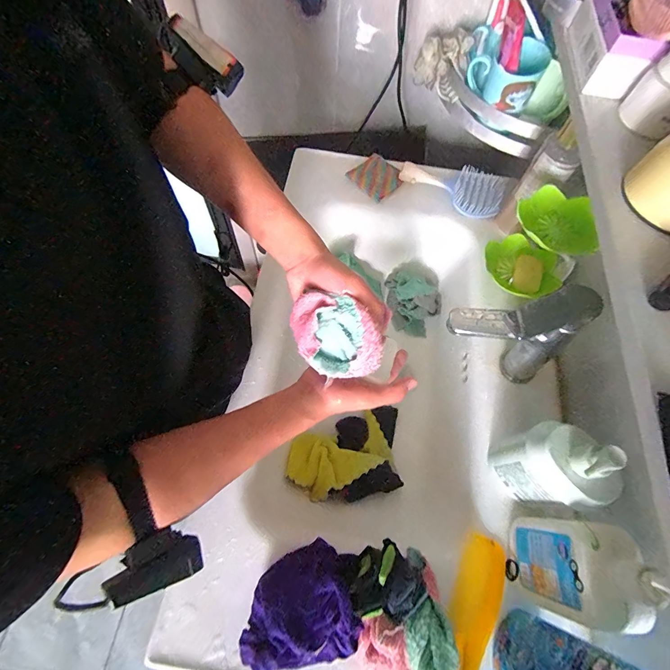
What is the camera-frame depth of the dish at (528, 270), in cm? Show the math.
Edge pixels: (486, 244), (558, 288)
Physical size parallel to the image plane: about 12.7 cm
Apparent size = sqrt((558 - 486)^2 + (288 - 244)^2) = 84 px
Focal length: about 350 px
Distance = focal length * physical size / apparent size = 350 * 12.7 / 84 = 52.9 cm
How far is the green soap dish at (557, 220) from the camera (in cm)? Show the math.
Edge pixels: (517, 219), (594, 219)
Physical size parallel to the image plane: about 10.1 cm
Apparent size = 594 - 517 = 77 px
Distance = focal length * physical size / apparent size = 350 * 10.1 / 77 = 45.9 cm
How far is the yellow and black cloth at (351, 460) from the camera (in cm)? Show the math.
Edge pixels: (285, 476), (400, 476)
Physical size parallel to the image plane: about 17.7 cm
Apparent size = 400 - 285 = 115 px
Distance = focal length * physical size / apparent size = 350 * 17.7 / 115 = 53.9 cm
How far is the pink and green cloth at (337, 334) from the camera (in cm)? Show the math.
Edge pixels: (293, 335), (383, 335)
Physical size parallel to the image plane: about 9.4 cm
Apparent size = 383 - 293 = 90 px
Distance = focal length * physical size / apparent size = 350 * 9.4 / 90 = 36.6 cm
